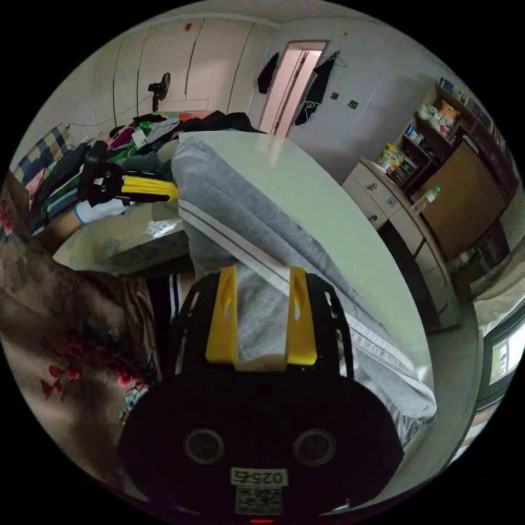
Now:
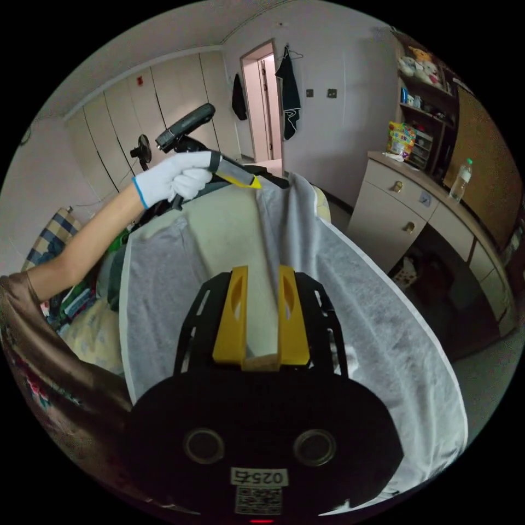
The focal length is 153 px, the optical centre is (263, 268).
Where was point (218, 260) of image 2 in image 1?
[270, 161]
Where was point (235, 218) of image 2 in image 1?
[276, 150]
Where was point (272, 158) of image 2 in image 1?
[274, 135]
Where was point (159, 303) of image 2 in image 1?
[229, 166]
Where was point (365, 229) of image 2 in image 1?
hidden
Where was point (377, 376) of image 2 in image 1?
[354, 233]
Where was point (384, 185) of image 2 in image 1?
[363, 183]
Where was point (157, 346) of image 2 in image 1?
[230, 182]
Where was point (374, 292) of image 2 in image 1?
[349, 205]
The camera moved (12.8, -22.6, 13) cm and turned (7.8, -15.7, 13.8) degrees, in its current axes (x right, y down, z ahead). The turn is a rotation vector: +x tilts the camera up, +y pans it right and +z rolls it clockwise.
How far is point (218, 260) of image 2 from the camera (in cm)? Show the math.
Same point in image 1: (270, 161)
Lens distortion: too large to triangulate
Depth ≈ 24.4 cm
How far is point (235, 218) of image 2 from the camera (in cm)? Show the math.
Same point in image 1: (276, 150)
Lens distortion: too large to triangulate
Depth ≈ 30.2 cm
